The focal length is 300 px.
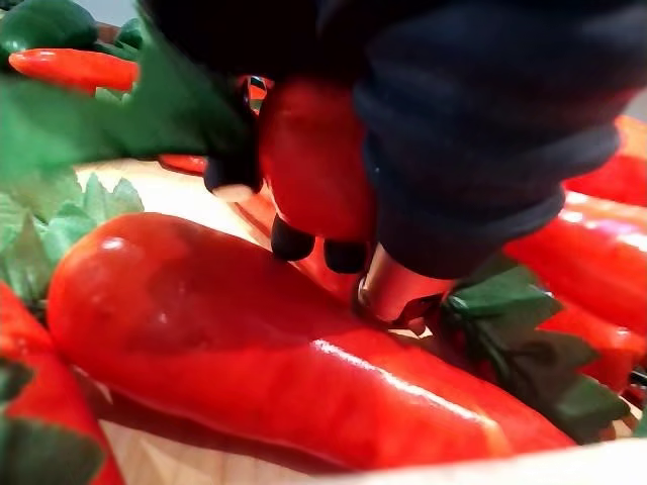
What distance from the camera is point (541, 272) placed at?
0.13m

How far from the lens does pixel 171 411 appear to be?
8.4 centimetres

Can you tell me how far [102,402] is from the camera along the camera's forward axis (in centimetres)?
9.6

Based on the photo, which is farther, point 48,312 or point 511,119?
point 48,312

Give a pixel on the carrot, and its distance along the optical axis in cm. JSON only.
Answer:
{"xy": [314, 162], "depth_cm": 8.4}

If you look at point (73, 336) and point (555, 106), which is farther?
point (73, 336)

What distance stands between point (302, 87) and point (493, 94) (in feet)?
0.14

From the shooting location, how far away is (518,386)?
11.3cm

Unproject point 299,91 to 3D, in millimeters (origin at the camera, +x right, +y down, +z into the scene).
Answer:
(-8, -39, 75)

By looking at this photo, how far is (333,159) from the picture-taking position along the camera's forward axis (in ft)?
0.27

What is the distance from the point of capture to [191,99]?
0.08 m

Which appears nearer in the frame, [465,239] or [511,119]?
[511,119]

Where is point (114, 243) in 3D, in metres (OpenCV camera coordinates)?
(-0.060, -0.002, 0.084)

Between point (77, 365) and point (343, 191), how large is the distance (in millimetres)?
85

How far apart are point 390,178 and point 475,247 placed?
26 millimetres

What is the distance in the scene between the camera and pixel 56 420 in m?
0.07

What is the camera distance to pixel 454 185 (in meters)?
0.06

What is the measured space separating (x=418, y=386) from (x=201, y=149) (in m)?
0.09
